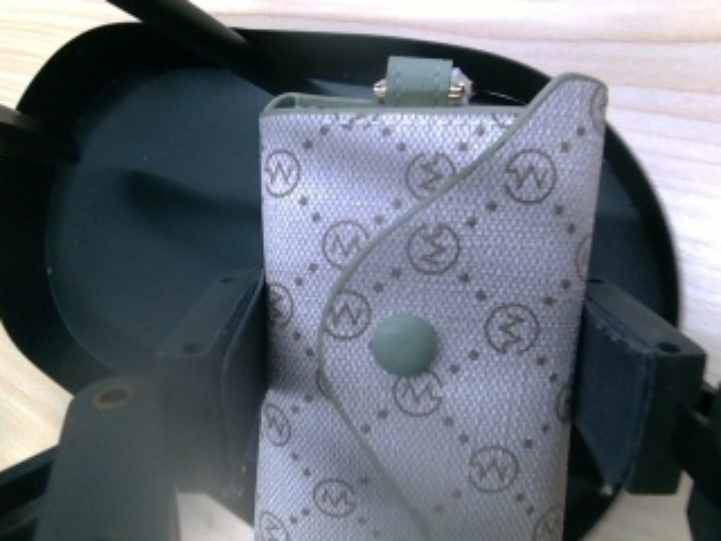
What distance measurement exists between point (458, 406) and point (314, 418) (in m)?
0.02

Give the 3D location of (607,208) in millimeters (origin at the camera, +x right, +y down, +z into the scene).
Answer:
(69, -17, 136)

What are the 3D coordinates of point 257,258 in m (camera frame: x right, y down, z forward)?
(-0.040, -0.005, 0.193)

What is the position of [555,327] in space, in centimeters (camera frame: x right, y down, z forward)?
(3.0, 0.9, 7.5)

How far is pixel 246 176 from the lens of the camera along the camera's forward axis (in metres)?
0.20

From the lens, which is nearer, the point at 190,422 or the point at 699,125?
the point at 190,422

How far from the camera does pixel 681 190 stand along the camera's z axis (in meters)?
0.13

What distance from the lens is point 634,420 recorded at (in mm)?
69

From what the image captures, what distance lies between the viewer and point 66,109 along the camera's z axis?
249 millimetres

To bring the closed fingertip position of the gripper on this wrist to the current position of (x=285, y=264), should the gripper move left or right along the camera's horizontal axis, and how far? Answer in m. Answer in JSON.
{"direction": "left", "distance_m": 0.022}

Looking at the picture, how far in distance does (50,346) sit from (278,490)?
196mm

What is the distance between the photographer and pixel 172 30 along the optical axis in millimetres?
144

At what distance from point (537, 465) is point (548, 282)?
3.0 centimetres

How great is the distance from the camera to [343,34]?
0.15 m

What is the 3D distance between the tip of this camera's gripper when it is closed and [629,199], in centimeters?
7.3

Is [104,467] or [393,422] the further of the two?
[393,422]

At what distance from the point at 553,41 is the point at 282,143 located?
113 mm

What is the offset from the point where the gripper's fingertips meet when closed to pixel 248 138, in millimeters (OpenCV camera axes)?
(-55, -61, 89)

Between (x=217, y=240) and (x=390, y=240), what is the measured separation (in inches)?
5.71

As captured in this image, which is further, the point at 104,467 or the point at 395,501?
the point at 395,501

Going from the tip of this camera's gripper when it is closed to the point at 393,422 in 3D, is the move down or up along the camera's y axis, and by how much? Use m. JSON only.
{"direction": "down", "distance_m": 0.018}

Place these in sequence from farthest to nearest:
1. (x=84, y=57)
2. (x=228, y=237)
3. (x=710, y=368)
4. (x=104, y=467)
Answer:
(x=84, y=57) > (x=228, y=237) > (x=710, y=368) > (x=104, y=467)

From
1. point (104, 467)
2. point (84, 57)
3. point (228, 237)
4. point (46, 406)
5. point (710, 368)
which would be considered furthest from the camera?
point (46, 406)

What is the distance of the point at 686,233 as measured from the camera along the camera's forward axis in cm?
12.9

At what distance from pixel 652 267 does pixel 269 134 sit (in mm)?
108

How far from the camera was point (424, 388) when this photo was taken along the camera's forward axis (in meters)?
0.08

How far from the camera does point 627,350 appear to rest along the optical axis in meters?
0.07
